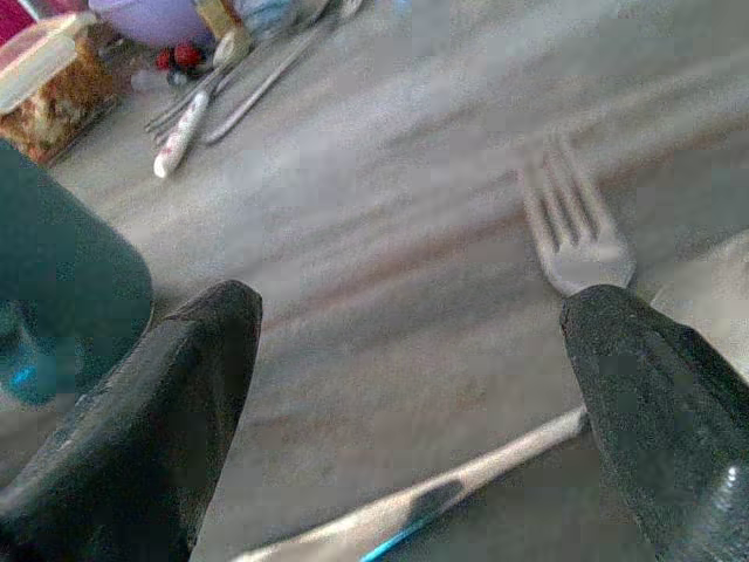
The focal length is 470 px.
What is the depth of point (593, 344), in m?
0.086
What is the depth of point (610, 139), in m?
0.161
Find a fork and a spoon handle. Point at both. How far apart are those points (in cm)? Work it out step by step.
Fork: at (574, 228), depth ≈ 14.5 cm
Spoon handle: at (469, 487), depth ≈ 11.3 cm
Gap across the image ≈ 7.6 cm
Depth gap = 14.5 − 11.3 = 3.2 cm
Distance = √(gap across the image² + depth gap²) = √(7.6² + 3.2²) = 8.2 cm
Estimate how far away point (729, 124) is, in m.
0.144
